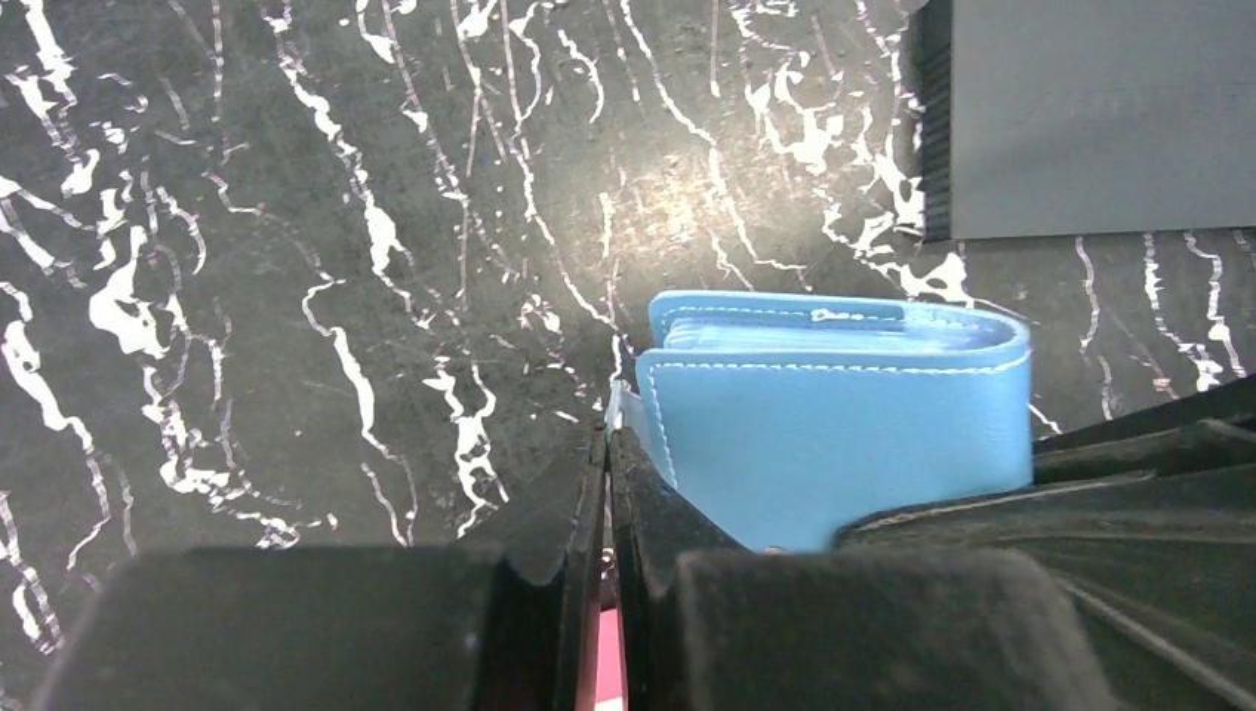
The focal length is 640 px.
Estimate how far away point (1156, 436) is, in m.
0.107
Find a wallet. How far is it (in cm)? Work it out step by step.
Pixel: (825, 411)
Opposite edges: (607, 413), (1029, 435)
Size in pixels = √((1029 − 607)² + (435 − 413)²) = 423 px
True size ≈ 8.5 cm
Depth = focal length × true size ÷ size in pixels = 640 × 8.5 ÷ 423 = 12.9 cm
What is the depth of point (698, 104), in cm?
27.2
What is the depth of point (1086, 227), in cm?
25.0
